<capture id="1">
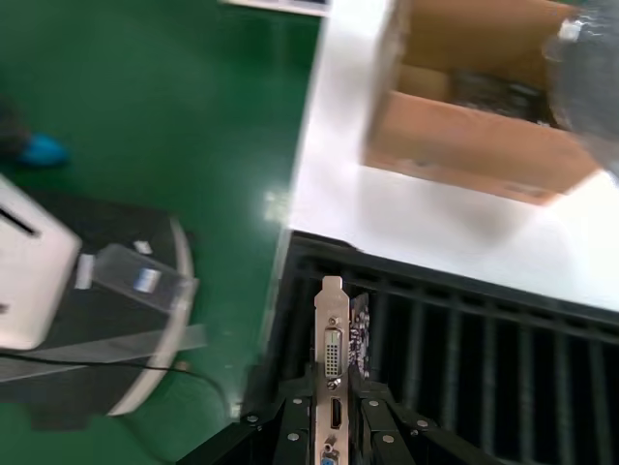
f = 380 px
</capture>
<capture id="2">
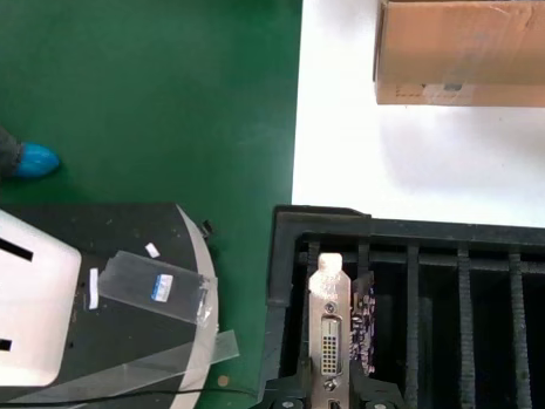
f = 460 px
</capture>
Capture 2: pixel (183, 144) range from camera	4.5 feet
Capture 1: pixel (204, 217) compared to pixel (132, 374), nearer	pixel (132, 374)
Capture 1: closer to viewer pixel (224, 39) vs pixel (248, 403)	pixel (248, 403)
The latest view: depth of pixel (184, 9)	5.2 feet
